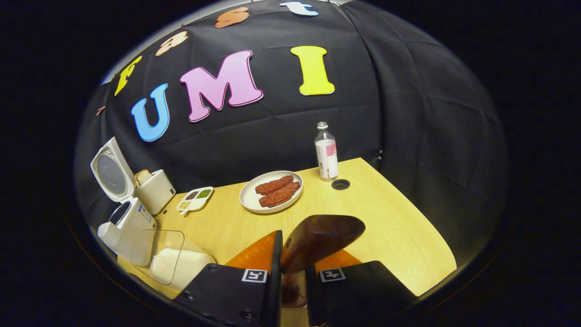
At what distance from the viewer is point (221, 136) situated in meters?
0.573

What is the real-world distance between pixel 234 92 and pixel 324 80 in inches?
15.52

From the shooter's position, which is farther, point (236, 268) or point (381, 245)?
point (381, 245)

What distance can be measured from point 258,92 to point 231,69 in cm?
18.9

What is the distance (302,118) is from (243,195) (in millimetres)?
420

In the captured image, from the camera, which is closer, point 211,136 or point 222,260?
point 222,260

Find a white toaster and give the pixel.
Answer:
[154, 184]

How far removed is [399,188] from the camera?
63.5cm

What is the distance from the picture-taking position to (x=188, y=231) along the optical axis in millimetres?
325

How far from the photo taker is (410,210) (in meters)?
0.235

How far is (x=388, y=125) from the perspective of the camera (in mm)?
592

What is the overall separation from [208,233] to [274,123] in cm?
52.3

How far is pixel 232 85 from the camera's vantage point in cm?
48.2

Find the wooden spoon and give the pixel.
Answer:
(317, 238)

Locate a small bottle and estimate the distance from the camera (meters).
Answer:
[327,152], 0.396 meters

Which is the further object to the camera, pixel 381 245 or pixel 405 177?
pixel 405 177

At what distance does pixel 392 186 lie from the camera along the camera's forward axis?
0.327m

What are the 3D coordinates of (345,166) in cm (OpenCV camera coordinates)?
(19.5, -0.3, 49.6)

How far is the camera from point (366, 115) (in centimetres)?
60.5

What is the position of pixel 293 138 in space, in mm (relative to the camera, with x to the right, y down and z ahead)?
(9, -145, 620)
